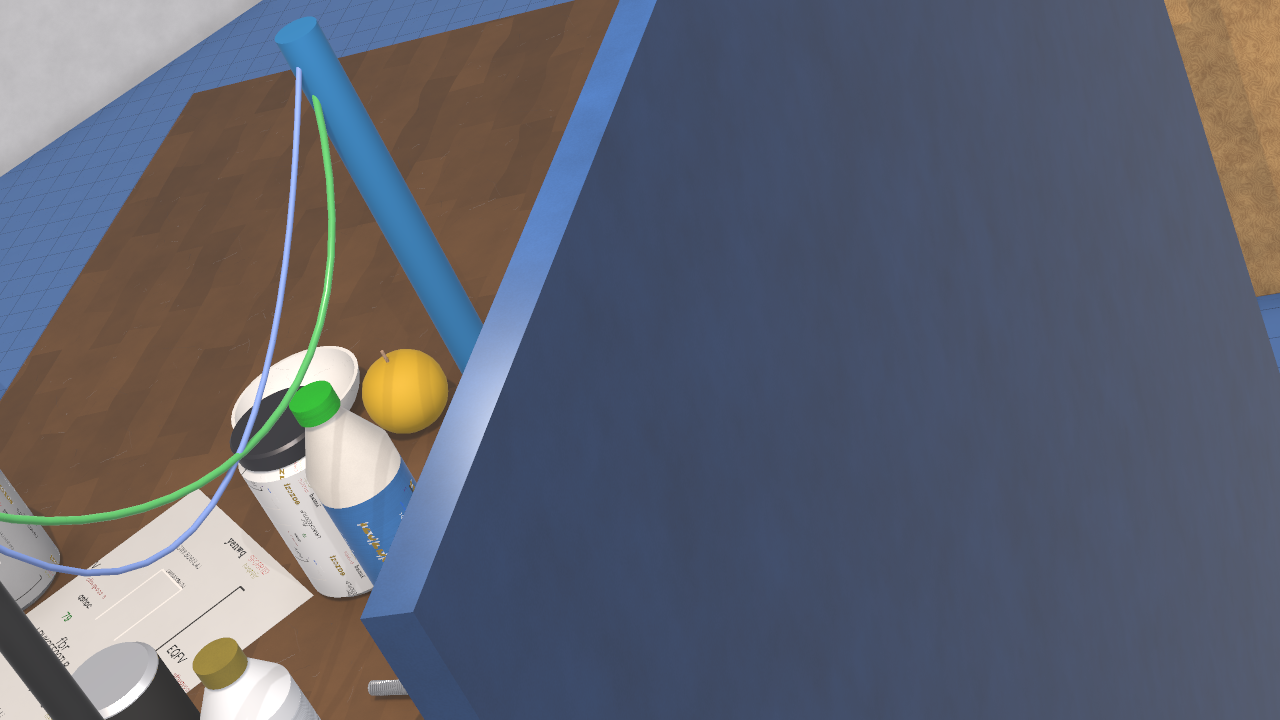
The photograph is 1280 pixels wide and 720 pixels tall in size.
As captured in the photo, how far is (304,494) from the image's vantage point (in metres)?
1.576

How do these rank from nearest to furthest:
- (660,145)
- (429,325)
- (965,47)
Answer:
(660,145)
(965,47)
(429,325)

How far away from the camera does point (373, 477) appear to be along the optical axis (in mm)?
1526

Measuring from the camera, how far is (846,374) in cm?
118.7

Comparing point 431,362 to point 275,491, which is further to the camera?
point 431,362

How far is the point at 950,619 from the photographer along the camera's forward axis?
1276 millimetres

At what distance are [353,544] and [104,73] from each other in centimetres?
277.0

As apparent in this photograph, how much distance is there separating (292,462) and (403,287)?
0.391 meters

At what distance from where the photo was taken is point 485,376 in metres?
0.862

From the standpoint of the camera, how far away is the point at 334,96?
4.341 ft

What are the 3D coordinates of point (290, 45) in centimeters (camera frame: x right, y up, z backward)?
(-19.0, 17.1, -130.3)

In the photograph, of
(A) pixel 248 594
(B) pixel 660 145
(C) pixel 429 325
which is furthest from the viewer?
(C) pixel 429 325

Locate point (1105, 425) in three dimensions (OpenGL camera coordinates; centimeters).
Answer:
(32.2, -4.5, -165.7)

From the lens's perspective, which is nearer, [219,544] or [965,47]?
[965,47]

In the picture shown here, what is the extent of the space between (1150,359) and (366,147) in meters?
0.730

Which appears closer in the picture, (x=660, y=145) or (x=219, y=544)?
(x=660, y=145)

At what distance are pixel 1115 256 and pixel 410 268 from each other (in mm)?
613

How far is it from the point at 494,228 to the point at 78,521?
2.672ft

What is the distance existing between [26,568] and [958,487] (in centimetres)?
77.4

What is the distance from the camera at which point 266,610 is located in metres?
1.663

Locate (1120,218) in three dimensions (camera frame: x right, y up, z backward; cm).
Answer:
(36.1, 10.6, -180.3)

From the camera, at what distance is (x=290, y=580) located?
1680mm

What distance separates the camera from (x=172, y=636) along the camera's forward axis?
1.683m
